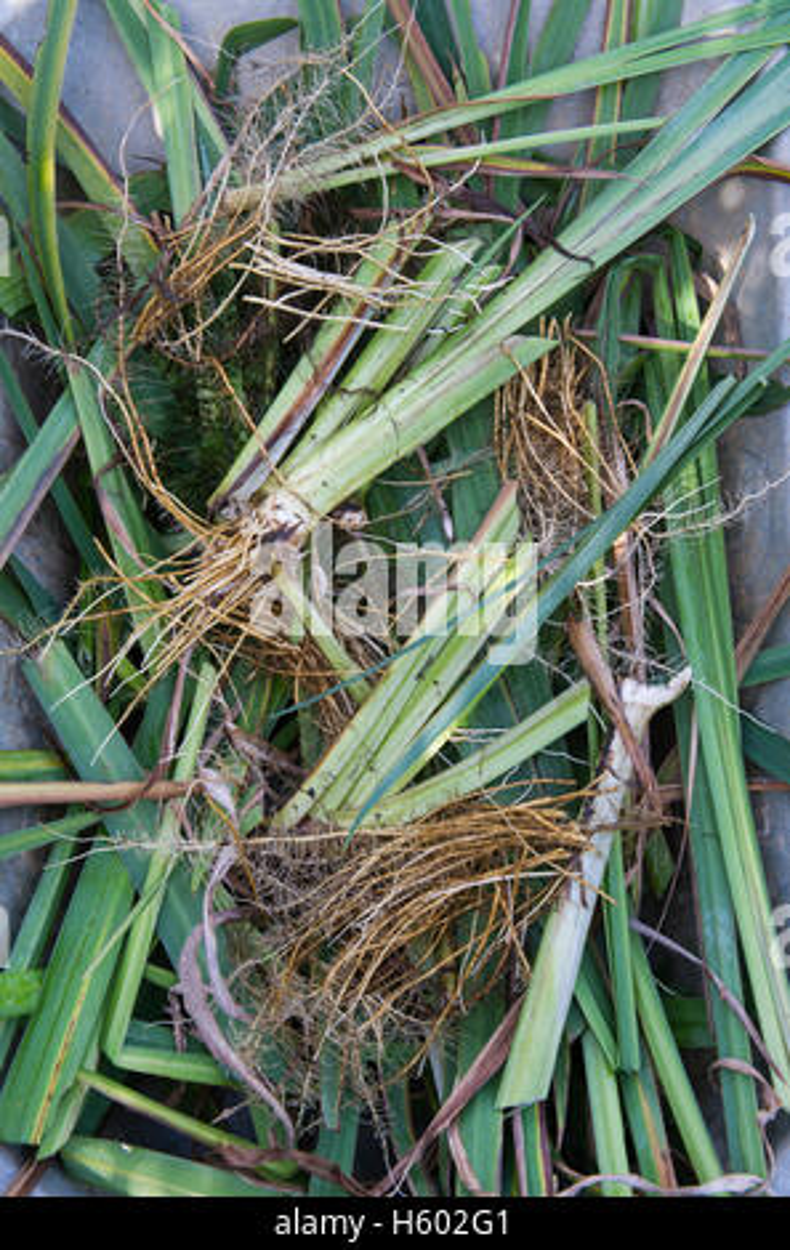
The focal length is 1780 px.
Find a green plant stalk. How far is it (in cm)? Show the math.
Pixel: (695, 772)
Edge pixels: (679, 246), (735, 1163)
Apparent size = √((735 - 679)² + (1163 - 246)²) = 919 px
Physical size ≈ 33.0 cm
Depth = focal length · physical size / apparent size = 1780 · 33.0 / 919 = 63.9 cm
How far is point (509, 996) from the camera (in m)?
0.643
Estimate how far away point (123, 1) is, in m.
0.658
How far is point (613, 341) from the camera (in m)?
0.667
